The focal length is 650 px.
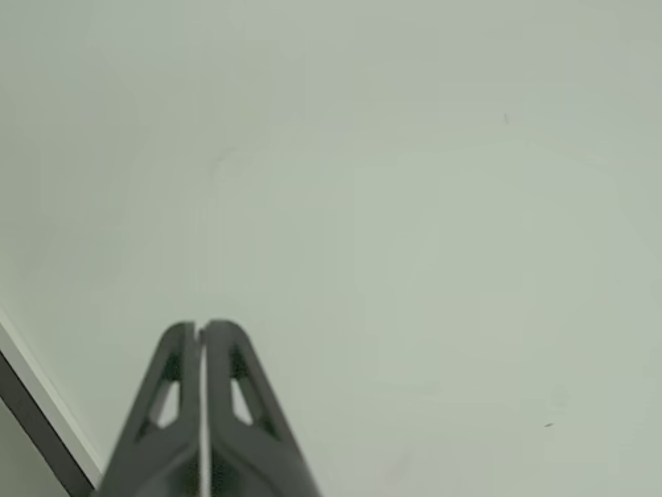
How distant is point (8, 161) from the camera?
0.586 m

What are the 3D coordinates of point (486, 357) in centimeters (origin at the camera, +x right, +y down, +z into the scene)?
(15.7, 11.4, 71.5)

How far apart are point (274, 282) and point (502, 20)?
303 mm

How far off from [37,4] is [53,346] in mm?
374

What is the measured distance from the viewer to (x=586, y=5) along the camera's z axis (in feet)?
1.831

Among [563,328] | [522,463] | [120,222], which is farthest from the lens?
[522,463]

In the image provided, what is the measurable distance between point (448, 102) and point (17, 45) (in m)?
0.377

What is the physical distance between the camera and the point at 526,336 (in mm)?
703

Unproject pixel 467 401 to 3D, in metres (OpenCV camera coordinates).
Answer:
(0.144, 0.167, 0.742)

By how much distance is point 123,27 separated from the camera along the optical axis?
0.536m

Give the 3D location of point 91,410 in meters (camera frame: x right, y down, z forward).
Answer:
(-0.290, 0.198, 0.742)

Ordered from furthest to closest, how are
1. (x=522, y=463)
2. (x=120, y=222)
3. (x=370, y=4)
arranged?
(x=522, y=463), (x=120, y=222), (x=370, y=4)

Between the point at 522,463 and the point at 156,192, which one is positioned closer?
the point at 156,192

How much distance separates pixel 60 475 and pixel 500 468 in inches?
21.53

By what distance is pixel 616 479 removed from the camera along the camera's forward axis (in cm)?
80.0

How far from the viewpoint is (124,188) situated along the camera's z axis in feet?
1.986

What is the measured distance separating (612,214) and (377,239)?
0.205 metres

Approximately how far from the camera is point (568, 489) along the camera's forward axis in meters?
0.809

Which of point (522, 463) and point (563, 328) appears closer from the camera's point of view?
point (563, 328)

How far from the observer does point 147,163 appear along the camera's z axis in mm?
595

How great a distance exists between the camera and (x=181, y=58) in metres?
0.553

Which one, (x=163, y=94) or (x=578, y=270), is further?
(x=578, y=270)

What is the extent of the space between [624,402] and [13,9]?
2.362ft
